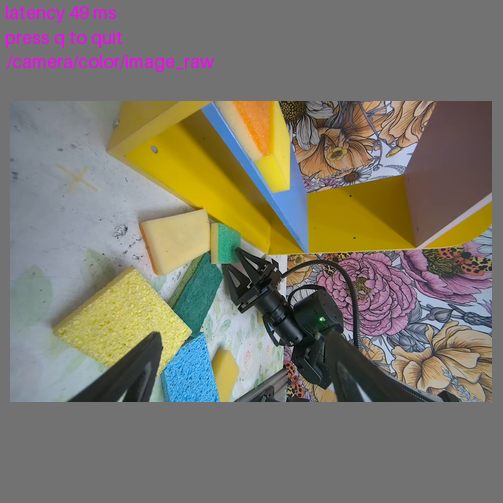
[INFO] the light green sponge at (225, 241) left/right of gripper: left
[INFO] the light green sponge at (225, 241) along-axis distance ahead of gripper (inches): 9.3
